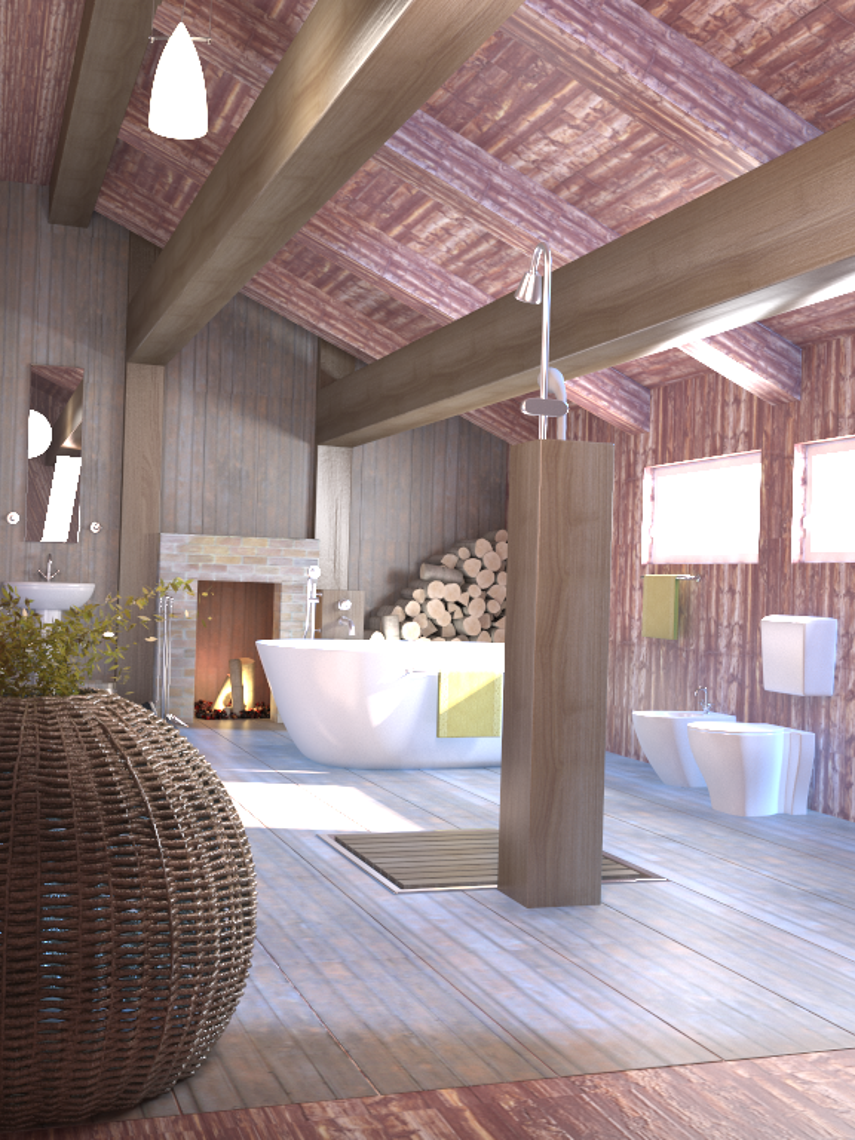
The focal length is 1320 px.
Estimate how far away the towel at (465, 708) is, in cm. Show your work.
Edge pixels: (469, 671), (469, 737)
True span ≈ 35.3 cm
Apparent span = 737 - 671 = 66 px
Distance = focal length × true span / apparent span = 1320 × 35.3 / 66 = 706.0 cm
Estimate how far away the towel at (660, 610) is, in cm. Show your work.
Edge pixels: (661, 574), (660, 638)
True span ≈ 36.2 cm
Apparent span = √((661 - 660)² + (638 - 574)²) = 64 px
Distance = focal length × true span / apparent span = 1320 × 36.2 / 64 = 746.6 cm
